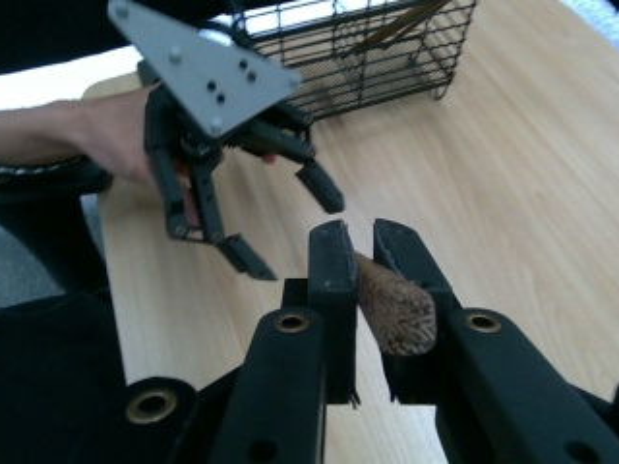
Question: What's the 3D distance pixel x=498, y=64 to pixel x=430, y=130 (cm)? Format: JSON
Answer: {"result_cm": 13}

Question: What's the 3D distance pixel x=109, y=103 to pixel x=600, y=223 (cm)? Format: JSON
Answer: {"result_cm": 42}

Question: What's the 3D distance pixel x=238, y=157 to pixel x=246, y=147 (cm)? Format: JSON
Answer: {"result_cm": 13}

